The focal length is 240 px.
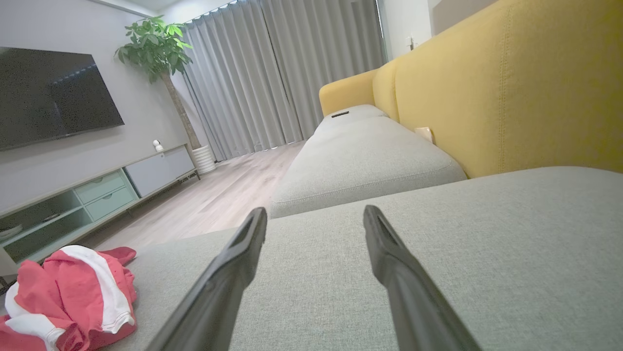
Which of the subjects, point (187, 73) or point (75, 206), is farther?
point (187, 73)

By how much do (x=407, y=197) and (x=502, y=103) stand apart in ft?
0.97

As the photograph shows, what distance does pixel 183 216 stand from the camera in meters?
1.93

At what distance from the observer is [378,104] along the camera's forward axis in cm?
224.9

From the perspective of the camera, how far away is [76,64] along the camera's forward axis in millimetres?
2099

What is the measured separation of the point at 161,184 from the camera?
2.51 metres

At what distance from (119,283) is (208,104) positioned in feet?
13.29

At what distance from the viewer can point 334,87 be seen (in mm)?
2755

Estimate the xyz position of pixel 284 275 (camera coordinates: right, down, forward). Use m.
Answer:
(-0.035, 0.101, 0.300)

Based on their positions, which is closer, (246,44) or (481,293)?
(481,293)

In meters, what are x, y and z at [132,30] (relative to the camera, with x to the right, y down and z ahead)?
(-2.119, -1.942, 2.717)

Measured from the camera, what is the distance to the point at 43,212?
1593 millimetres

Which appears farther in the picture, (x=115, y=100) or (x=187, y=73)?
(x=187, y=73)

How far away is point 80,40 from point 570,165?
3.64m

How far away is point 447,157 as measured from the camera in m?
0.64

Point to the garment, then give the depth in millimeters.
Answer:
[73,293], 307 millimeters

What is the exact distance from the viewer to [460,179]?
1.991 ft

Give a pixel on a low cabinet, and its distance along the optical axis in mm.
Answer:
(92, 200), 1836 mm

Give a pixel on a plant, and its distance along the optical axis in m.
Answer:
(155, 53), 2.820 m

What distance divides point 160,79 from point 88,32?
900mm

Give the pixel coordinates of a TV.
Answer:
[53,97]
